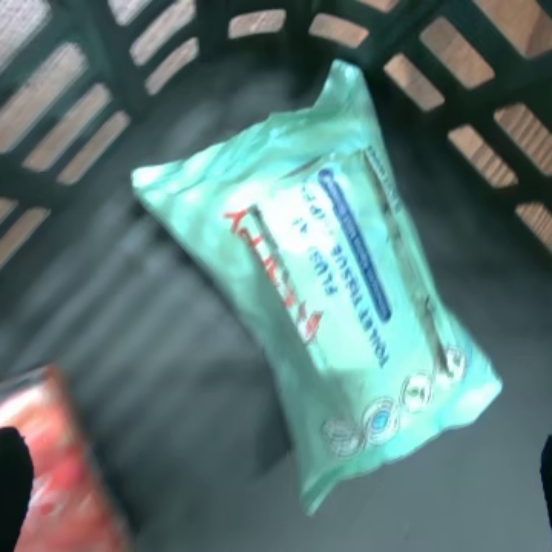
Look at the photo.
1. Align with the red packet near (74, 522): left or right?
left
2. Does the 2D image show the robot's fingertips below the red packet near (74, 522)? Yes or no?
no
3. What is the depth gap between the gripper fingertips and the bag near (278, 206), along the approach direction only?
2.5 inches
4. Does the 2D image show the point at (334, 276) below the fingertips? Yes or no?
no
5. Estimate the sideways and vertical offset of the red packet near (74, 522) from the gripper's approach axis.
left 2.5 inches; down 2.3 inches
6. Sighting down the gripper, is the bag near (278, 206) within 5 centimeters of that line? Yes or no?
yes
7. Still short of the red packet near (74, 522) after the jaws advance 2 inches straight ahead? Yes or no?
no
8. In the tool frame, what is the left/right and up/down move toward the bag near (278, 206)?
left 0.1 inches; up 1.1 inches
